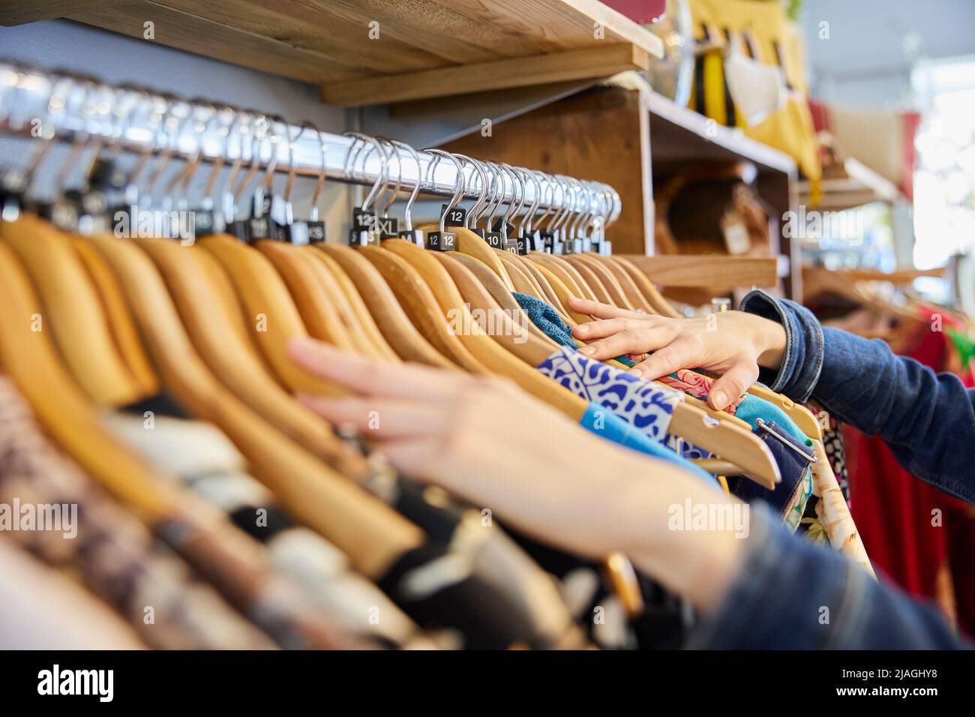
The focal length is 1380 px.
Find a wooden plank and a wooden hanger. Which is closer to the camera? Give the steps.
Wooden plank: at (488, 77), depth ~ 141.4 cm
Wooden hanger: at (256, 435), depth ~ 67.3 cm
Depths: 67.3 < 141.4
Closer: wooden hanger
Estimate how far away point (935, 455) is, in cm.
119.3
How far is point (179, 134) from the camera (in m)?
0.788
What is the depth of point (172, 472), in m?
0.640
